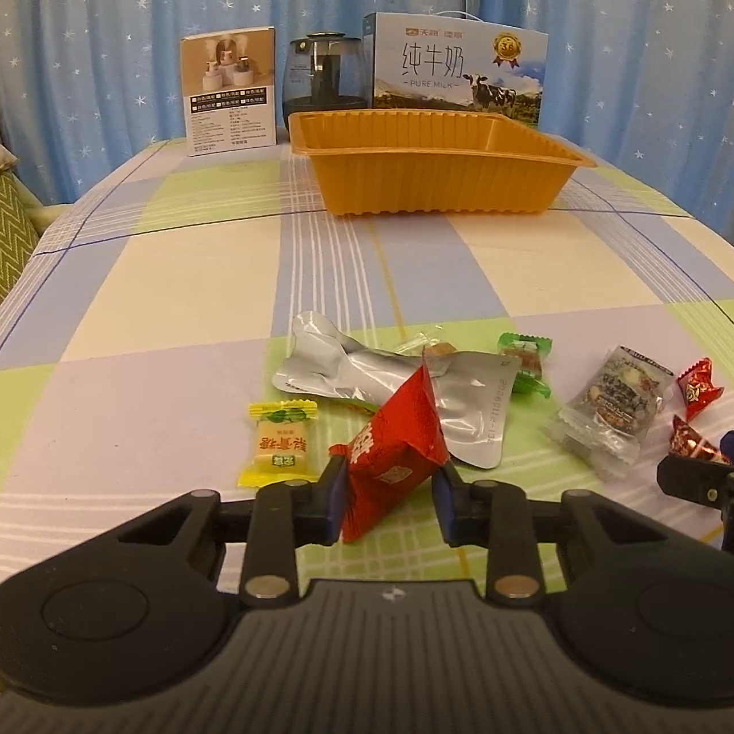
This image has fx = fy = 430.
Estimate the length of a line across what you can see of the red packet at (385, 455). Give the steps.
Real size ≈ 2.7 cm
Edges: (362, 429), (415, 487)
Size in pixels = √((415 - 362)² + (487 - 429)²) = 79 px
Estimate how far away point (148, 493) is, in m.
0.159
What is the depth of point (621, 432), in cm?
17.1
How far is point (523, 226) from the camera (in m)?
0.367
